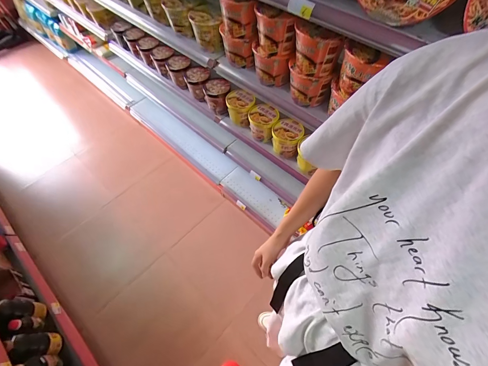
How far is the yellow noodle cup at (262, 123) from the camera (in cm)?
104.2
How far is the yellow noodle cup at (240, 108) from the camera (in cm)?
109.2
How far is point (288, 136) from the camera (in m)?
0.946
